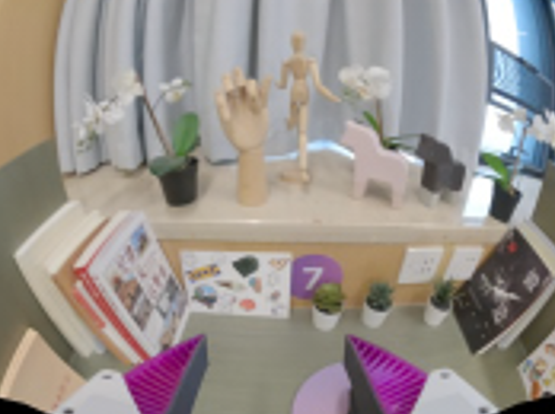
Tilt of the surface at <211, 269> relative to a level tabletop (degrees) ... 82 deg
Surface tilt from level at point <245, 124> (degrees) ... 80 deg
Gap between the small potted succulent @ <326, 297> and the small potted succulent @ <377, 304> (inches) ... 1.7 inches
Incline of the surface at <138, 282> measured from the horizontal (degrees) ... 77 deg
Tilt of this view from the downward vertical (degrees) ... 63 deg
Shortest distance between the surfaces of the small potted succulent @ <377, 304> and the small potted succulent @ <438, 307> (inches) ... 3.7 inches
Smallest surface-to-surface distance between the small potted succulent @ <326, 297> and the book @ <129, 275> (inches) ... 10.1 inches
